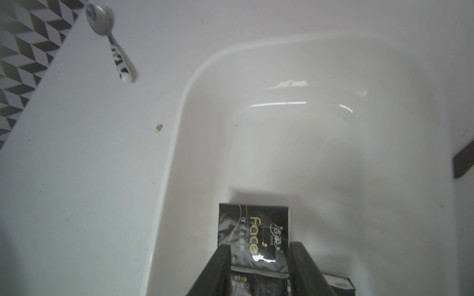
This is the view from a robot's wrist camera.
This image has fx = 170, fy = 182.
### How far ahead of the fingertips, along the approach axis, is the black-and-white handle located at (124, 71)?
20.8 cm

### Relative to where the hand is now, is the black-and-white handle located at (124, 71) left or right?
left

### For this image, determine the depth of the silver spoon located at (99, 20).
29.7 cm

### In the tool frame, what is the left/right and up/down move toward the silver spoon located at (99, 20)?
26.6 cm to the left, 15.3 cm up

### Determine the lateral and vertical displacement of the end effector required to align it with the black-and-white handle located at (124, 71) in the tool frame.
18.5 cm to the left, 7.9 cm up

